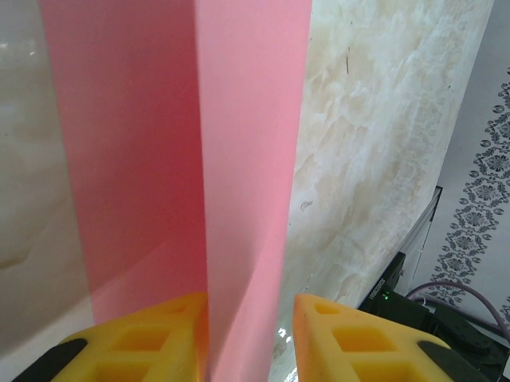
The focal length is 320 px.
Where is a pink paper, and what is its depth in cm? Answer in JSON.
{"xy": [123, 57], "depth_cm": 7.5}
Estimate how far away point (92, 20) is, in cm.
6.8
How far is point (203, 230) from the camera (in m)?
0.116
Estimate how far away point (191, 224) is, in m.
0.111
